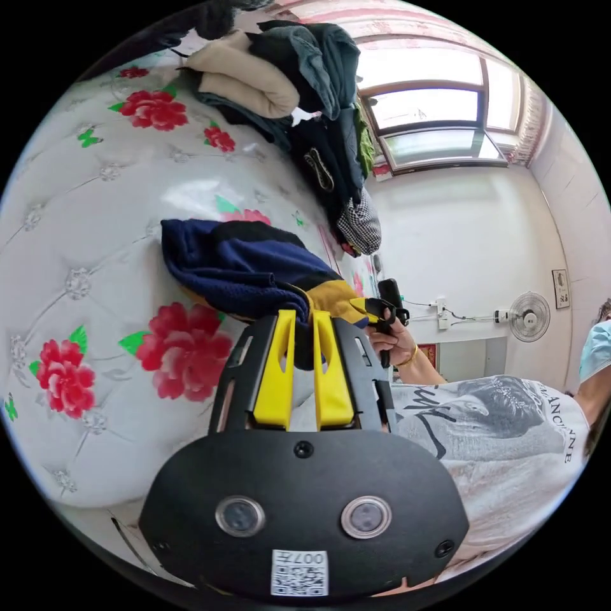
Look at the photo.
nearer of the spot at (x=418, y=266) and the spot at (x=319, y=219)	spot at (x=319, y=219)
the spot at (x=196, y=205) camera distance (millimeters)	219
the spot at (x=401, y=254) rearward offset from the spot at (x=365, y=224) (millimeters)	1105
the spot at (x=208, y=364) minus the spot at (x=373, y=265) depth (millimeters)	-1399
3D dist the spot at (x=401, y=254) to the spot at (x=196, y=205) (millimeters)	2030
